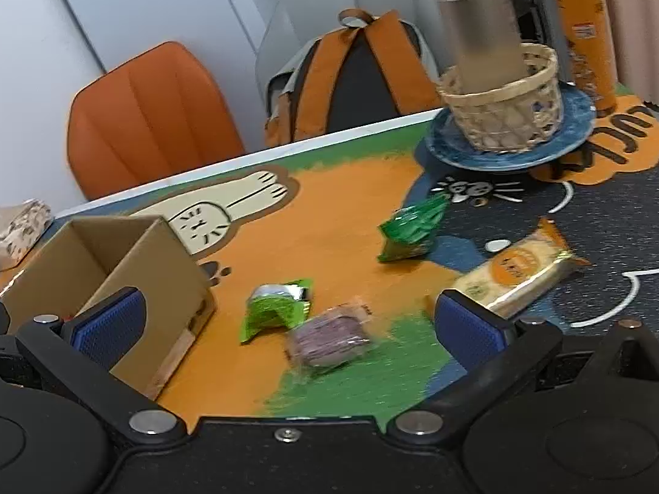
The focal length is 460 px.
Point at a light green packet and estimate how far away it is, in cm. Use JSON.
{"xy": [275, 311], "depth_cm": 31.9}
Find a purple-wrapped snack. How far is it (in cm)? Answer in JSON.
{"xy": [330, 335], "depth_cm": 27.9}
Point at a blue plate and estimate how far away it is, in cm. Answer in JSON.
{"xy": [451, 147], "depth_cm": 38.7}
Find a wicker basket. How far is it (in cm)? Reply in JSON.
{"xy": [500, 110], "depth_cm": 33.0}
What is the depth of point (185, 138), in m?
1.210
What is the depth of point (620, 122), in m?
0.344
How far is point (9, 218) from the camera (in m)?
0.717
